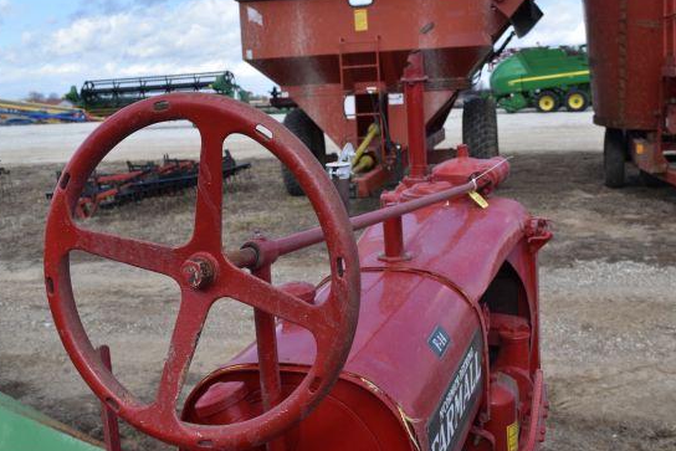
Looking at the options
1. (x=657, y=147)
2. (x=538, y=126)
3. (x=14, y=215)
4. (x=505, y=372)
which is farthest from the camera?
(x=538, y=126)

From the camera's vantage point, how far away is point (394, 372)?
5.11 feet

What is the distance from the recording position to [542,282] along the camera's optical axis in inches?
204

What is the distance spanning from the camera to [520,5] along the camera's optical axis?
744cm

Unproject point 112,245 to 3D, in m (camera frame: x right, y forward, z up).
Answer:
(-0.44, 1.40, -0.04)

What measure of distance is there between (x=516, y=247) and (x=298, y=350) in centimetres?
146

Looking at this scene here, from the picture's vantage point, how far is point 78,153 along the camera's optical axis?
1397mm

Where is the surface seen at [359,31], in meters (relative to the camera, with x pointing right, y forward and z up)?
(0.24, 7.74, 2.10)

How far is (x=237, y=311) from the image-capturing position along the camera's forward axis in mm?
5012

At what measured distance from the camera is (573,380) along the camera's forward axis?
3.67 metres

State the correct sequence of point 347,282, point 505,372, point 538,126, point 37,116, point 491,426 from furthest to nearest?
point 37,116, point 538,126, point 505,372, point 491,426, point 347,282

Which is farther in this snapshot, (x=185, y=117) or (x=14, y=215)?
(x=14, y=215)

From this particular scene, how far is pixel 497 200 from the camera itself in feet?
9.83

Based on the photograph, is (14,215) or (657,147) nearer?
(657,147)

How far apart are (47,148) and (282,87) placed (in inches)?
610

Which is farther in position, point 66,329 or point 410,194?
point 410,194

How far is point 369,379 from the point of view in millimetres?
1482

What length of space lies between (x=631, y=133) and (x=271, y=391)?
7.85 metres

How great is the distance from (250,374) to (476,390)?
77 cm

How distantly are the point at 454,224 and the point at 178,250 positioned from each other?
149 cm

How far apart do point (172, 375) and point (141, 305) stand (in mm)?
4258

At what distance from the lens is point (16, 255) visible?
7.40 meters

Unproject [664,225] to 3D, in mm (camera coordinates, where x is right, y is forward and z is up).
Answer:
(3041, 6700, 0)
